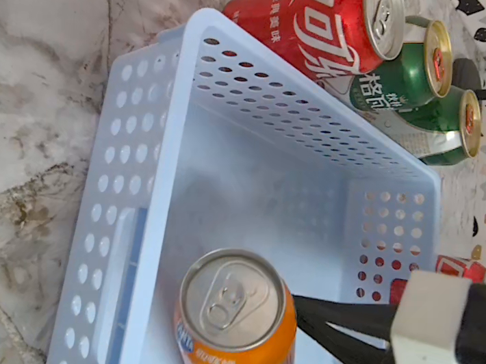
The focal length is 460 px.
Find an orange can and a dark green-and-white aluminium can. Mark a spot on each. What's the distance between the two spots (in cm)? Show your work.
Orange can: pixel (235, 323), depth ≈ 23.6 cm
Dark green-and-white aluminium can: pixel (408, 81), depth ≈ 32.3 cm
Gap across the image ≈ 18.3 cm
Depth gap = 32.3 - 23.6 = 8.7 cm
Distance = sqrt(gap across the image^2 + depth gap^2) = sqrt(18.3^2 + 8.7^2) = 20.3 cm
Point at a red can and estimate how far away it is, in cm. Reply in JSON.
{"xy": [330, 19], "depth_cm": 26.7}
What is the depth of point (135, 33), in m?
0.29
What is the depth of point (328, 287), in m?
0.44
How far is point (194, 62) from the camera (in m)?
0.22
